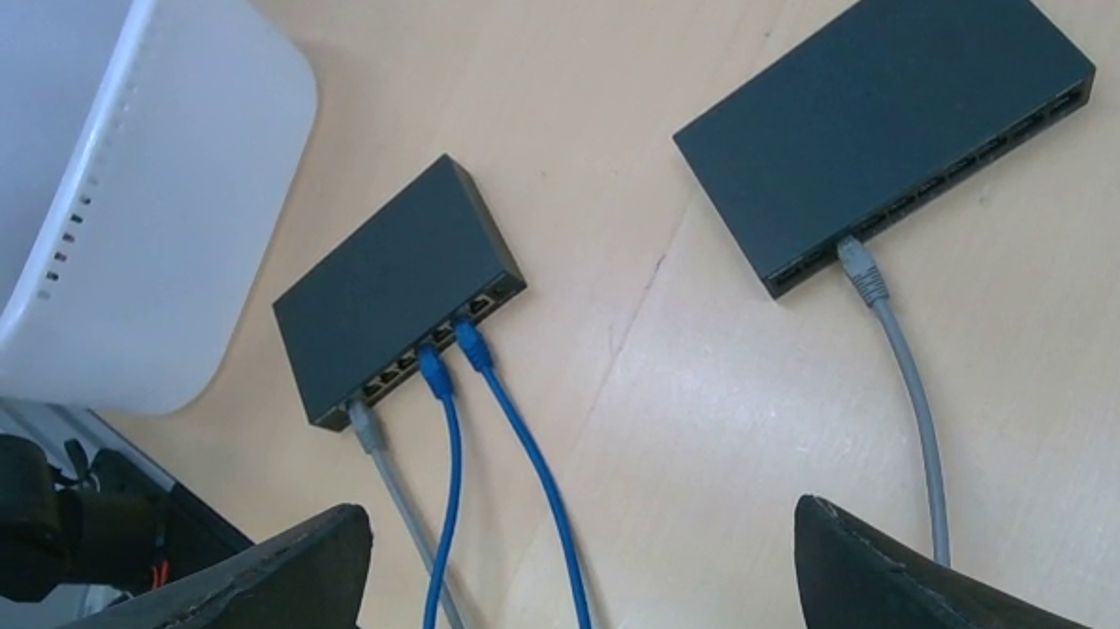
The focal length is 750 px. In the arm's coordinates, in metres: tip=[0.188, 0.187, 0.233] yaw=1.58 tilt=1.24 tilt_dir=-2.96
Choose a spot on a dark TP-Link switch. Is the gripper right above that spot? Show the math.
Dark TP-Link switch: at (944, 68)
Where the gripper would land: (813, 597)
Gap right in the image ≈ 0.089 m
Gap up in the image ≈ 0.221 m
Image right, in the arm's axes = (cos(yaw), sin(yaw)) = (cos(1.58), sin(1.58)) = (-0.009, 1.000)
Image up, in the arm's axes = (-sin(yaw), cos(yaw)) = (-1.000, -0.009)
Move = gap right · image right + gap up · image up = 0.089 · (-0.009, 1.000) + 0.221 · (-1.000, -0.009) = (-0.222, 0.087) m
Target = tip + move = (0.188, 0.187) + (-0.222, 0.087) = (-0.034, 0.274) m
Length of the move = √((-0.222)² + 0.087²) = 0.238 m
Lined up (within 0.02 m)? 0.238 ≥ 0.02, so no
